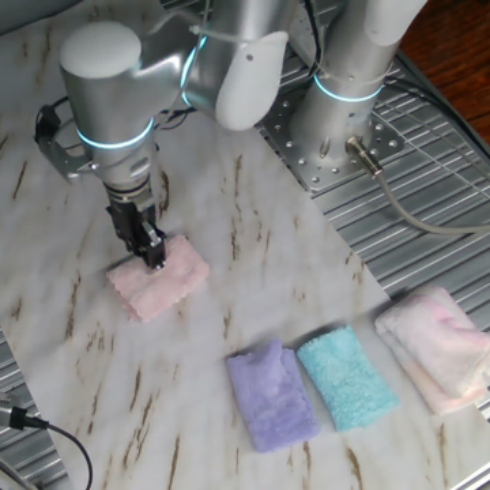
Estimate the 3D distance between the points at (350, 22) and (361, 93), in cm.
14.4
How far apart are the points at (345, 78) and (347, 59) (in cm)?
4.0
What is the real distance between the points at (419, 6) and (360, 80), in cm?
15.1
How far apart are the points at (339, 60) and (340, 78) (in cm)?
3.5
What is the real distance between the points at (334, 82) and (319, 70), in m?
0.039
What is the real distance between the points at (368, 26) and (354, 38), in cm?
3.8
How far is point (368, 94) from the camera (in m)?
1.079
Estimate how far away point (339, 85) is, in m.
1.060
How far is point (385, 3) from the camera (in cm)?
88.1
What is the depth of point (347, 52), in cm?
99.8
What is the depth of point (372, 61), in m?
1.002
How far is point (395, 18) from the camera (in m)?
0.918
